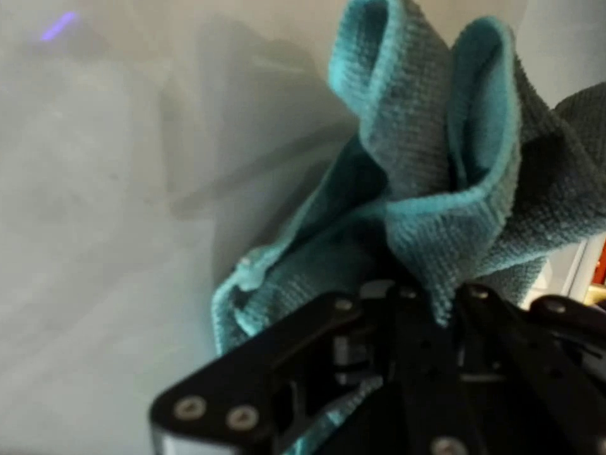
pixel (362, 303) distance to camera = 0.130 m
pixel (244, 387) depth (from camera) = 0.090 m
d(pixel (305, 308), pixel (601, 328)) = 0.073 m
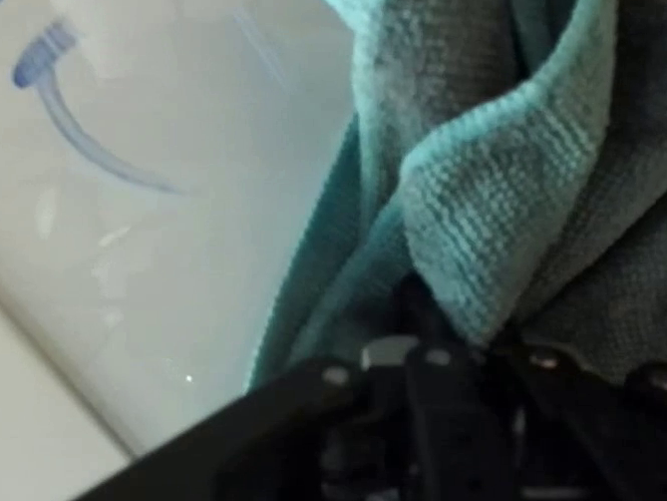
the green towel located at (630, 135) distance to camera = 0.147 m
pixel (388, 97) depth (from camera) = 0.136 m
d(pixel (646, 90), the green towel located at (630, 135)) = 0.009 m
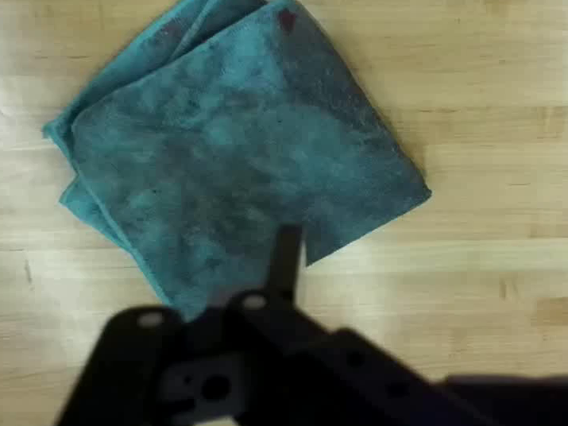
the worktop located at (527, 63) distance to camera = 0.391 m
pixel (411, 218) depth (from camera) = 0.441 m
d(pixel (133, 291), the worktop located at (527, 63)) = 0.348 m
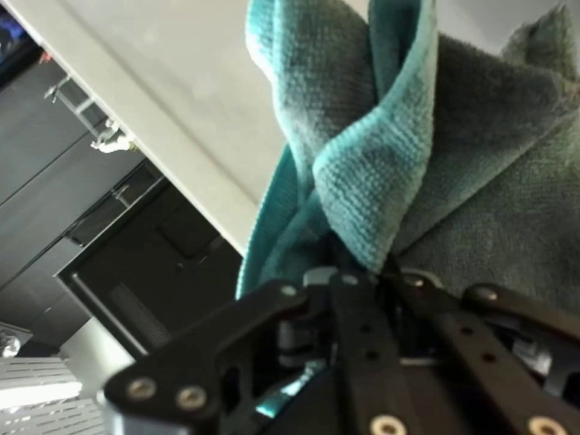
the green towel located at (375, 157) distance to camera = 0.132 m
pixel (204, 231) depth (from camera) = 1.091 m
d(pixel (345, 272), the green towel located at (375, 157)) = 0.036 m
